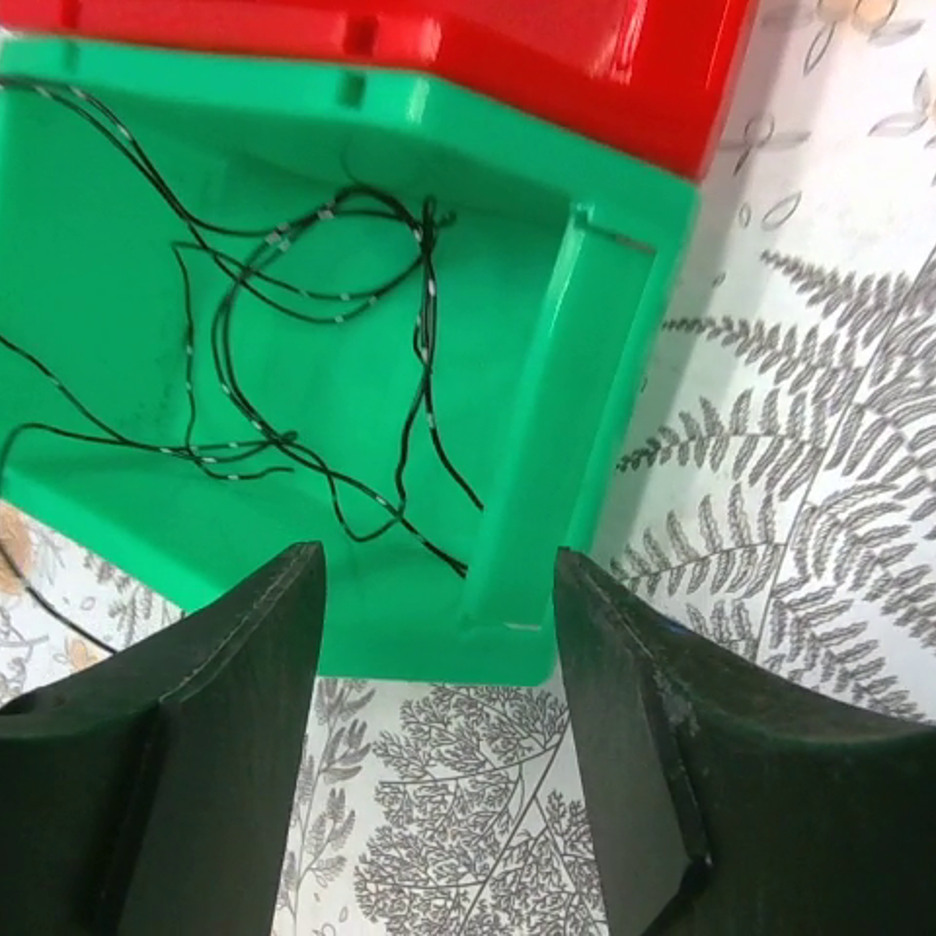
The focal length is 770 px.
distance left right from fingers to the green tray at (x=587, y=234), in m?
right: 0.030

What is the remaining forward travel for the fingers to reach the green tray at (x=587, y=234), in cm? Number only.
5.5

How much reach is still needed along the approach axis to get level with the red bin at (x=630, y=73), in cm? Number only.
7.3

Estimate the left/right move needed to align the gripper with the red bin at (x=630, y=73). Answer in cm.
right: 3.7

